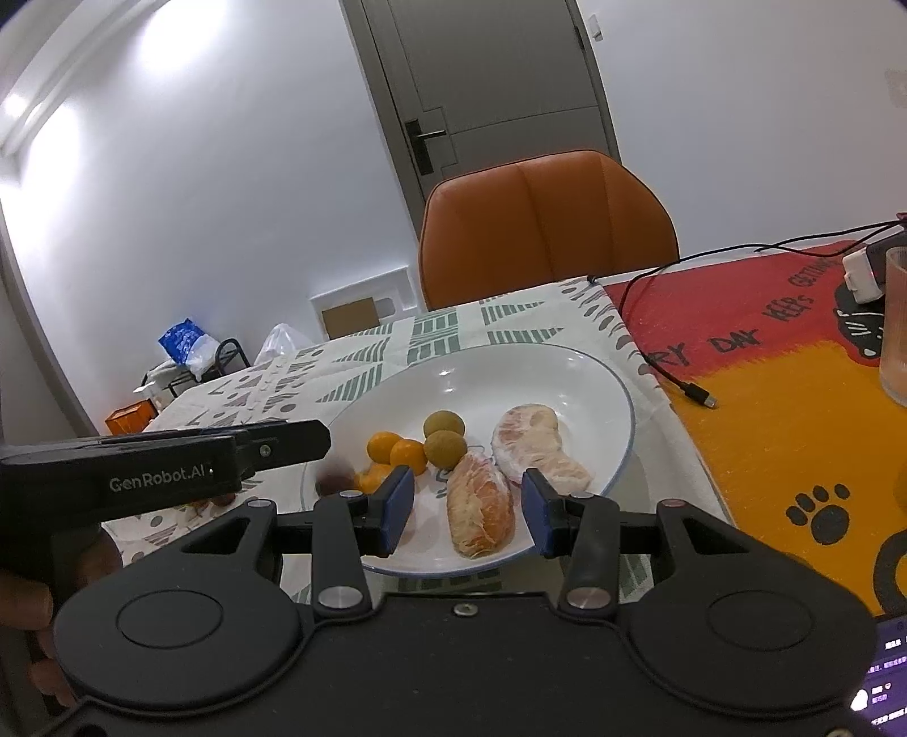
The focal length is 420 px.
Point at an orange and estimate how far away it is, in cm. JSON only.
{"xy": [407, 451], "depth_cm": 26.5}
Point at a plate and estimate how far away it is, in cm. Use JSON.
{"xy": [474, 382], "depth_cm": 32.9}
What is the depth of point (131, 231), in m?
1.598
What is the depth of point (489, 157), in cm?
152.4
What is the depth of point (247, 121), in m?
1.411
